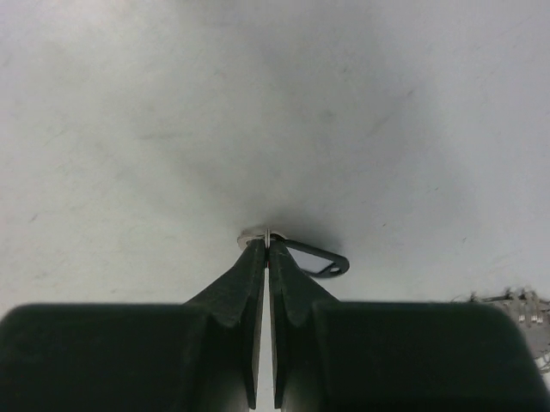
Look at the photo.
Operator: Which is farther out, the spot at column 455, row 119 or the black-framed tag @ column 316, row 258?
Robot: black-framed tag @ column 316, row 258
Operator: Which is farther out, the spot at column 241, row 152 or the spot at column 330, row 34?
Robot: spot at column 241, row 152
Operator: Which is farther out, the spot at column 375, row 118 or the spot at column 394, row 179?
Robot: spot at column 394, row 179
